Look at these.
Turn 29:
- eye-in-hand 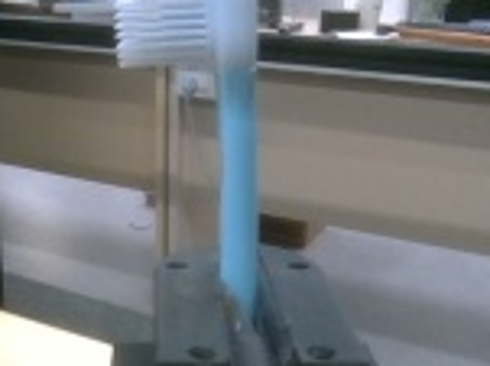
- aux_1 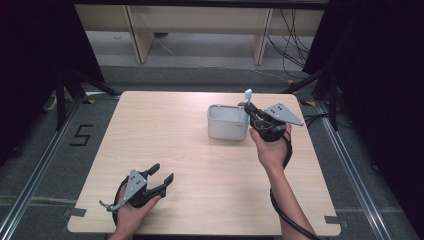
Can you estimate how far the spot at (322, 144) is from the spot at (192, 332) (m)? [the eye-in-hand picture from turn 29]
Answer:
1.5 metres
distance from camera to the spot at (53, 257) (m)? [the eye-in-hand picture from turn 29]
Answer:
2.3 metres
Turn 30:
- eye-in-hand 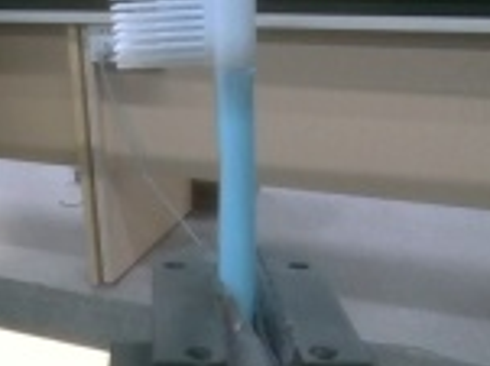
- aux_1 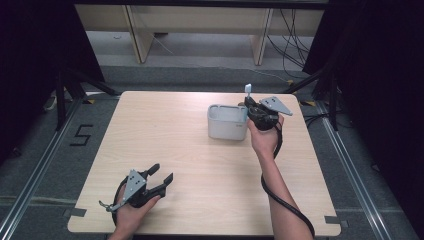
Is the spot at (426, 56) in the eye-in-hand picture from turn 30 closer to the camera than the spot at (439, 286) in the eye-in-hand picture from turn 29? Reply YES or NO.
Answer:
YES
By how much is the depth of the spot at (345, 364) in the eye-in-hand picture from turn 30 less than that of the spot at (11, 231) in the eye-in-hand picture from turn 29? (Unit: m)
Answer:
2.4 metres
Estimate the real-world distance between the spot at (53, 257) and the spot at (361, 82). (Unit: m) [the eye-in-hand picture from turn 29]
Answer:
1.2 metres
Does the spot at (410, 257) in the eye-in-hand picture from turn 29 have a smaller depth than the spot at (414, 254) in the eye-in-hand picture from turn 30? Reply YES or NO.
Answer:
NO
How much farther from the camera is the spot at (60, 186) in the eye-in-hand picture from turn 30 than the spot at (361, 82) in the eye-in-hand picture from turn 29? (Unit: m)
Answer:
1.0 metres
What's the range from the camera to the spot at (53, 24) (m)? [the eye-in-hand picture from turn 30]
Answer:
1.6 metres
